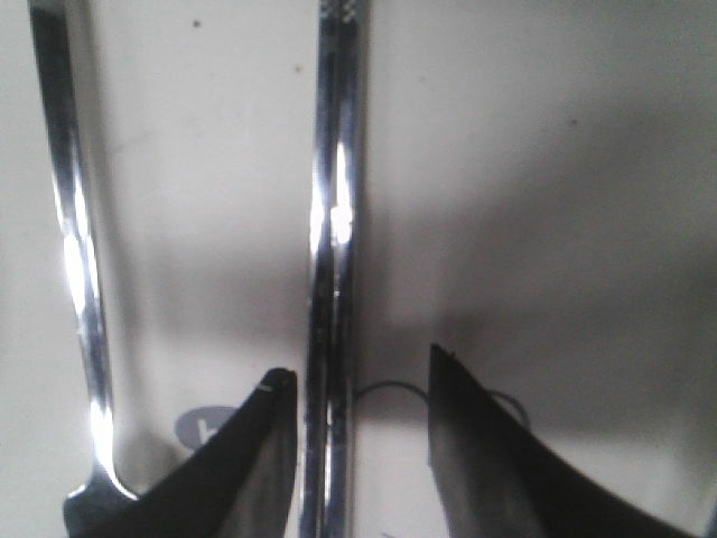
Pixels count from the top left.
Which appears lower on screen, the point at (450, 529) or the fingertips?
the point at (450, 529)
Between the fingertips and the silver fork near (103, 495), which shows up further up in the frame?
the fingertips
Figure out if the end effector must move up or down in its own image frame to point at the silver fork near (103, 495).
down
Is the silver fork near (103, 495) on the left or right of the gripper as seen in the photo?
left
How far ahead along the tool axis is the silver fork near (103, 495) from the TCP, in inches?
0.3 inches
